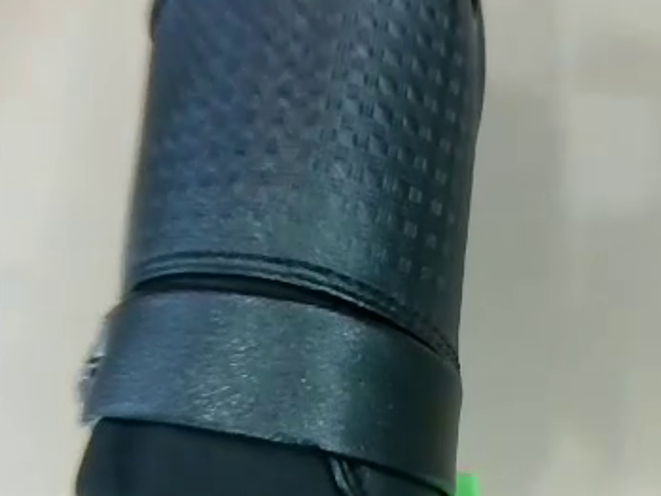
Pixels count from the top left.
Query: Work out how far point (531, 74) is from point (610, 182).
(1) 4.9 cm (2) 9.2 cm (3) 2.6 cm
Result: 1
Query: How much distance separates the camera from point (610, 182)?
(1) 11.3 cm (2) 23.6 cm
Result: 2
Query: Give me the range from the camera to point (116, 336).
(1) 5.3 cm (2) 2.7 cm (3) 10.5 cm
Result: 3
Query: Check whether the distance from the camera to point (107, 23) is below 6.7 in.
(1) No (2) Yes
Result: 1
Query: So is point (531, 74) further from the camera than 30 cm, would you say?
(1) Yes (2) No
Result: 2
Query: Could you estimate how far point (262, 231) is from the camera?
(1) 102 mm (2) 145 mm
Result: 1
